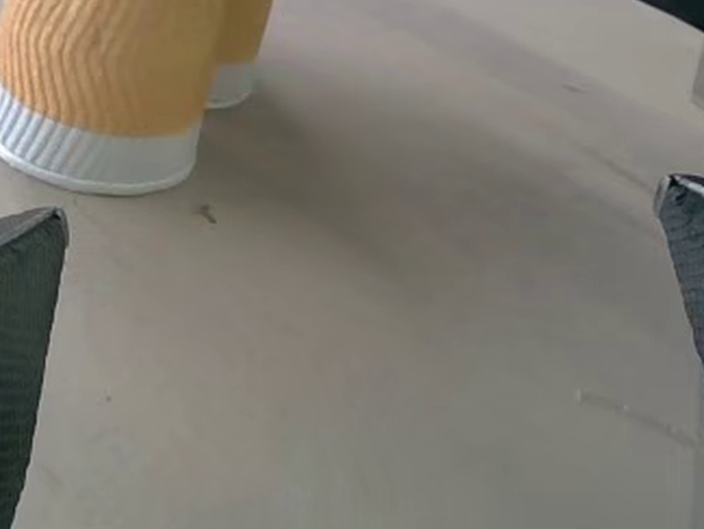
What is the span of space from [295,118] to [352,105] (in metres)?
0.036

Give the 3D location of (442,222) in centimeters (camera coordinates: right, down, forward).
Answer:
(3.1, -1.5, 30.0)

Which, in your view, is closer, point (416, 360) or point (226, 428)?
point (226, 428)

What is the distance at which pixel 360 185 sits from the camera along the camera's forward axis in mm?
297

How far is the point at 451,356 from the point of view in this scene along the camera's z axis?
0.245 metres

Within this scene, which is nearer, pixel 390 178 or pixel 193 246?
pixel 193 246

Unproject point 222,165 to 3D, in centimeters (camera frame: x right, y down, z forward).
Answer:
(-4.2, -3.2, 27.3)

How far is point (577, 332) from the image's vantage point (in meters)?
0.280

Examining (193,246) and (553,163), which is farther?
(553,163)

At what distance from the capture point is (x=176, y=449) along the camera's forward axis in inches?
7.12

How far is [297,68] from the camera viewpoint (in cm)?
35.3

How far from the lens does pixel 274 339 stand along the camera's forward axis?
8.66 inches

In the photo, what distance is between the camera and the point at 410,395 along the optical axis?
22.5 cm

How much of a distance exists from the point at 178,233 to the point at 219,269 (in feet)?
0.056

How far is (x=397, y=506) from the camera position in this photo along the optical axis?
195 mm

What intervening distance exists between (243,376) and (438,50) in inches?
10.89

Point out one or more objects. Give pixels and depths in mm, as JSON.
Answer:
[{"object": "cups", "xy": [105, 7], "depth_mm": 220}]

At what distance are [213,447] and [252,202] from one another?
97 mm
